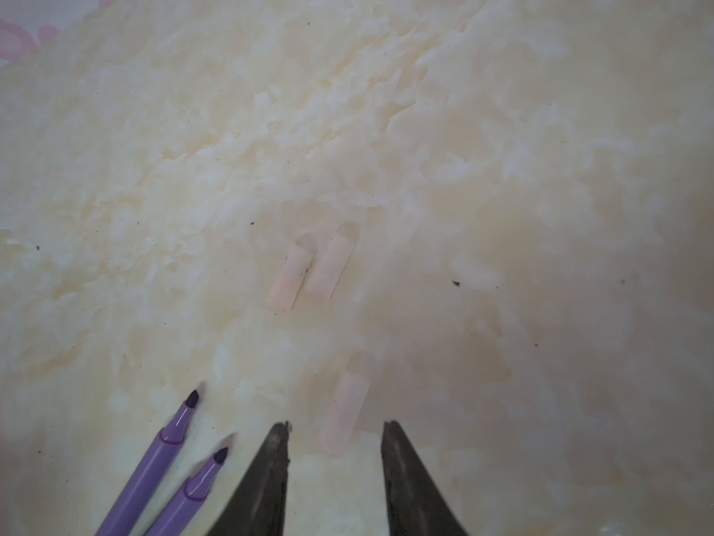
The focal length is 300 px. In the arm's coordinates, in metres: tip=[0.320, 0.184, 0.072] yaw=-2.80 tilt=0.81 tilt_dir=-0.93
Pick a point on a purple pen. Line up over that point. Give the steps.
Purple pen: pixel (126, 510)
Where the gripper would land: (367, 413)
Offset right in the picture ≈ -0.132 m
Offset up in the picture ≈ -0.049 m
Picture right, in the arm's axes = (cos(yaw), sin(yaw)) = (cos(-2.80), sin(-2.80)) = (-0.942, -0.335)
Picture up, in the arm's axes = (-sin(yaw), cos(yaw)) = (0.335, -0.942)
Move = offset right × picture right + offset up × picture up = -0.132 × (-0.942, -0.335) + (-0.049) × (0.335, -0.942) = (0.108, 0.090) m
Goal = tip + move = (0.320, 0.184) + (0.108, 0.090) = (0.428, 0.274) m
Length of the move = √(0.108² + 0.090²) = 0.141 m
Already lined up (within 0.02 m)? 0.141 ≥ 0.02, so no
